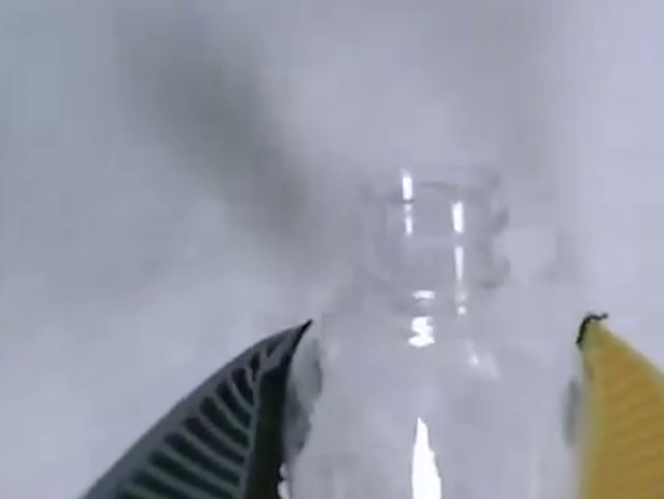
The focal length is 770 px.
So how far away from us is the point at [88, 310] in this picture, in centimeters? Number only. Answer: 15.5
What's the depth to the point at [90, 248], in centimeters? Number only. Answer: 15.0
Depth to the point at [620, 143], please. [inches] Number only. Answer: 5.8
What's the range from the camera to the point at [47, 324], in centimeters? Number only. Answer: 15.5
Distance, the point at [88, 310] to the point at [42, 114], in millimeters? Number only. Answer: 39
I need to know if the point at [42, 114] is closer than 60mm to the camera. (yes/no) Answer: no
